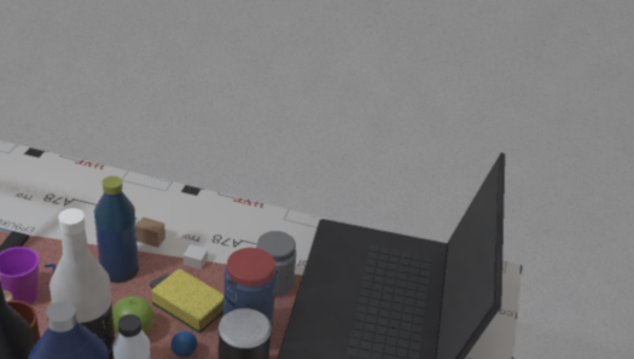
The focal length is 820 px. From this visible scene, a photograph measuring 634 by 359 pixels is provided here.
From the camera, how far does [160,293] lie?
4.248 feet

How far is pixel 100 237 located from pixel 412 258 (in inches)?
20.95

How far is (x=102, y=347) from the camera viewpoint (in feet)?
3.057

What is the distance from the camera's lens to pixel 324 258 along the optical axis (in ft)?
4.675

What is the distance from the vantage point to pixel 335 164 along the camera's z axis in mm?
2746

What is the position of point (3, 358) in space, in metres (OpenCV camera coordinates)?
(-0.373, 0.212, 0.976)

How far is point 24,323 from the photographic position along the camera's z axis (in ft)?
3.296

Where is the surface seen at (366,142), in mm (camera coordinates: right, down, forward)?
(173, -131, 2871)

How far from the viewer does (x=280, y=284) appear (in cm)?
133.6

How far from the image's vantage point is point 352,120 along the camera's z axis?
2972 mm

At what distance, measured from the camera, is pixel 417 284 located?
1.393m
